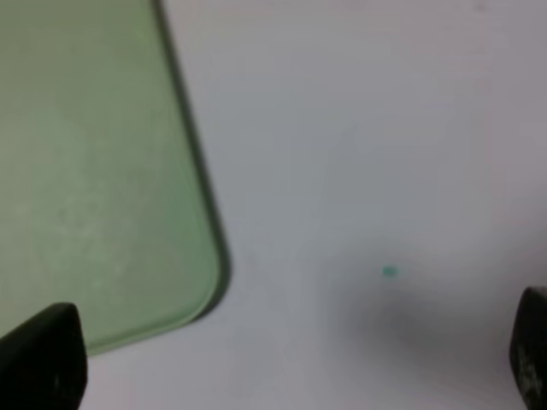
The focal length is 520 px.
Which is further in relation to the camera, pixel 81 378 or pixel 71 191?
pixel 71 191

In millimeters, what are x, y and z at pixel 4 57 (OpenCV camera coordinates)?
(-172, -95, 330)

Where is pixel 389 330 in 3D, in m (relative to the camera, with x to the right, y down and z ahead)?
(0.068, 0.074, 0.316)

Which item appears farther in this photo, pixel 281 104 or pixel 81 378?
pixel 281 104

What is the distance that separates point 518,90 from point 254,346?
0.226 metres

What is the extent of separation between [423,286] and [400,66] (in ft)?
0.451

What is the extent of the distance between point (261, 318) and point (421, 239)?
0.110 metres

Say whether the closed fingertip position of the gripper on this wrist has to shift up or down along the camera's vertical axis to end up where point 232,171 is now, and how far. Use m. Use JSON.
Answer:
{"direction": "up", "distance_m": 0.054}

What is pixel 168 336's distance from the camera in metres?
0.319

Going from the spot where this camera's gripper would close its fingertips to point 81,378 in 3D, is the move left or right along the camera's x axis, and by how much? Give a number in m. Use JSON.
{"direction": "left", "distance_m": 0.049}

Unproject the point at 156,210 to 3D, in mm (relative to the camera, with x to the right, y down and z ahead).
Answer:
(-75, 1, 321)

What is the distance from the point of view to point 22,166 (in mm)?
325

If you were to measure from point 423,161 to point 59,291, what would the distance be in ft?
0.779

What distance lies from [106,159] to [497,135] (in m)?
0.242

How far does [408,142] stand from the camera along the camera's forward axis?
1.059 feet

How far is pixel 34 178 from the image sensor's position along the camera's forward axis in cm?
32.4

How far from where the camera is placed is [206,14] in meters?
0.332

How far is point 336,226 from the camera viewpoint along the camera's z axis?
0.321m

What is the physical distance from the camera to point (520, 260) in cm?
31.8

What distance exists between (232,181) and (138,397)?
14.4 cm

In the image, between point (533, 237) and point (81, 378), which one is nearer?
point (81, 378)

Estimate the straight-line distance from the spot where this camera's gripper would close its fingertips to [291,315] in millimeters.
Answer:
198

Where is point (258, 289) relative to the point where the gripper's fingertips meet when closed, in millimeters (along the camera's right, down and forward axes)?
(-15, 20, 196)

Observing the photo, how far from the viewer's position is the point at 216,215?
0.323m

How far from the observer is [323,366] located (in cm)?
31.6
